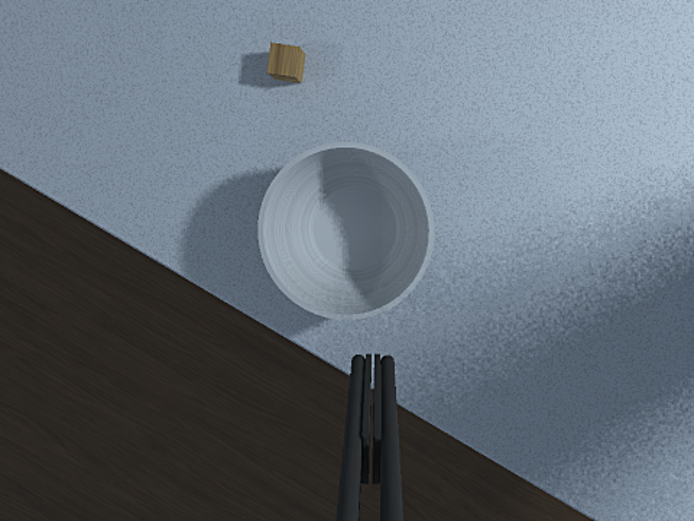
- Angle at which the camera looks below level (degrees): 80
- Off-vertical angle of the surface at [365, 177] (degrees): 38
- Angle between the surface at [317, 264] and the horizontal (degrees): 51
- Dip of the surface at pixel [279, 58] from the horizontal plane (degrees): 0
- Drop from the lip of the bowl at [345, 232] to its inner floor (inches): 2.0
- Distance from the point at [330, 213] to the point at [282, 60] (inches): 4.2
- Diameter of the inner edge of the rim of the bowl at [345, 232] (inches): 4.0
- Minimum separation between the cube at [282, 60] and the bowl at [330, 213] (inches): 2.2
